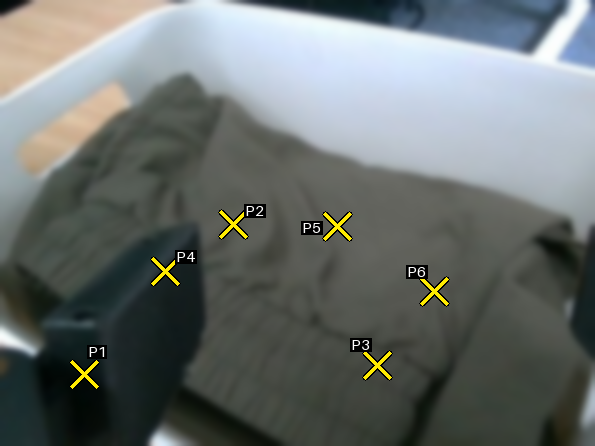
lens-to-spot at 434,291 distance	8 inches
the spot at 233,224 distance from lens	9 inches
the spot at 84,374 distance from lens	3 inches
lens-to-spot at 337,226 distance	10 inches
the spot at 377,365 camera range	7 inches
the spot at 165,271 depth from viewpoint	3 inches
